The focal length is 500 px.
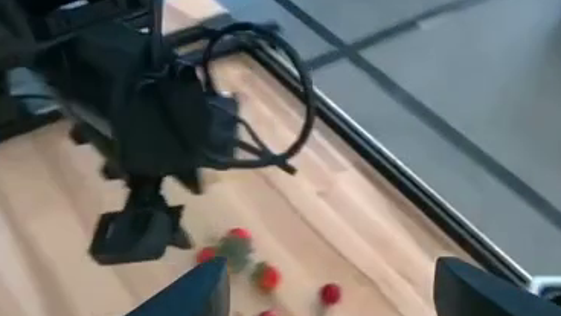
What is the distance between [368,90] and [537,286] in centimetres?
184.9

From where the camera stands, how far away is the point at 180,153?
0.296 m

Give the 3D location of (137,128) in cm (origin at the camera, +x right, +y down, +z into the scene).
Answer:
(-7.7, -1.5, 27.4)

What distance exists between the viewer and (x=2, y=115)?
0.631m

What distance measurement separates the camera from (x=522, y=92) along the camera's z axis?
2.365 metres

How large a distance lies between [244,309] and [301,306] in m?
0.062

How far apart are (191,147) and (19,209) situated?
1.244 feet

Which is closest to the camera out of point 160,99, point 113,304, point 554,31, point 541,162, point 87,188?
point 160,99

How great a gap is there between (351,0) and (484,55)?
748 millimetres

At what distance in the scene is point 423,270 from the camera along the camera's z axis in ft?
1.912

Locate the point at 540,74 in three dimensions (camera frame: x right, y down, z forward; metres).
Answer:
(1.316, -0.423, 2.487)

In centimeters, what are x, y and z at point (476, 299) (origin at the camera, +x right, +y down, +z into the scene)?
(3.5, 2.5, 8.5)

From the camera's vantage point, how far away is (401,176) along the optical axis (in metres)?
0.664

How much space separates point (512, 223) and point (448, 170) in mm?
316

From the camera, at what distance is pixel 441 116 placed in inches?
85.37

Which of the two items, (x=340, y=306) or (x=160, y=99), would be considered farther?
(x=340, y=306)

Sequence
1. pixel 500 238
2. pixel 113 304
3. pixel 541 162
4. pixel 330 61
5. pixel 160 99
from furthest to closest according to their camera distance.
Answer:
pixel 330 61
pixel 541 162
pixel 500 238
pixel 113 304
pixel 160 99

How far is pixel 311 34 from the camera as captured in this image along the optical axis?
244.5 cm

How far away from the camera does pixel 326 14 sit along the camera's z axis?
8.439 feet

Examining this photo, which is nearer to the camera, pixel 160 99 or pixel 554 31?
pixel 160 99

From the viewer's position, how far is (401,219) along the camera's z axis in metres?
0.632

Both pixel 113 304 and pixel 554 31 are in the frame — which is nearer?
pixel 113 304

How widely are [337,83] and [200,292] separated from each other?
2.187 m
